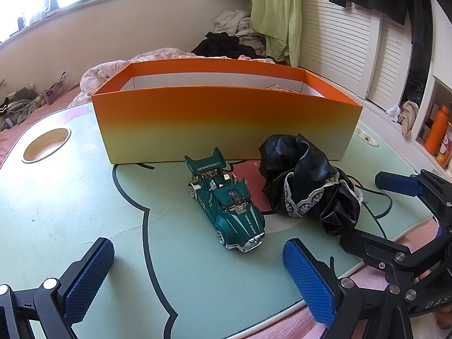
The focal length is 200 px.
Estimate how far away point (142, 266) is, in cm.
10.9
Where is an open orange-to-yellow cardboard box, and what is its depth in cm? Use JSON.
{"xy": [225, 124], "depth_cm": 14.7}
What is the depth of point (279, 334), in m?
0.074
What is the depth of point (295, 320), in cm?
7.8
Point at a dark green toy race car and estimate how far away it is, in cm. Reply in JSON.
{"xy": [226, 204], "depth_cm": 11.1}
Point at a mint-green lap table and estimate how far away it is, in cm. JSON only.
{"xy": [35, 212], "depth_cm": 13.5}
